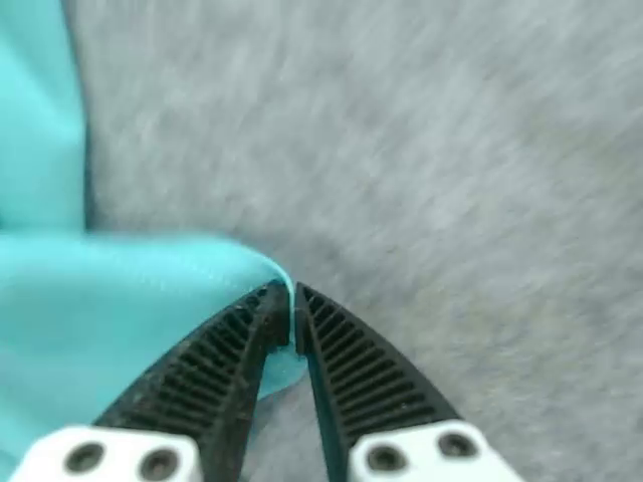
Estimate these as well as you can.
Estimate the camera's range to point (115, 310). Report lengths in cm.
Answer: around 13.1 centimetres
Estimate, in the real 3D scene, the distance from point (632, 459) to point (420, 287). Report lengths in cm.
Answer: around 10.3 centimetres
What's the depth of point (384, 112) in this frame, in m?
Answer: around 0.131 metres
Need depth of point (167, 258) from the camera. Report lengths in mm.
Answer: around 129 millimetres
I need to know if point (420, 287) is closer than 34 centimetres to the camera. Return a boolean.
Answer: true
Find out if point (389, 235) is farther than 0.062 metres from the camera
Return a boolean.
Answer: true
